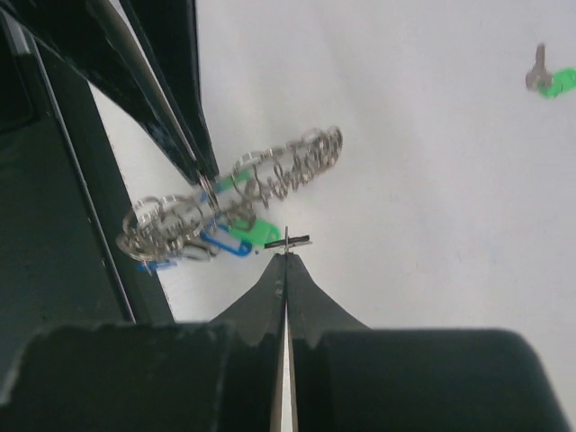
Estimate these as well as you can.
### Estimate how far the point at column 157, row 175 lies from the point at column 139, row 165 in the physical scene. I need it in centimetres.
1.9 cm

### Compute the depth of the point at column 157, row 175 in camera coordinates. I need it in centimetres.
31.9 cm

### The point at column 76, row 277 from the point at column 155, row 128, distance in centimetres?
24.3 cm

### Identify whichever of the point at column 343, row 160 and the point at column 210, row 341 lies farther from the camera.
the point at column 343, row 160

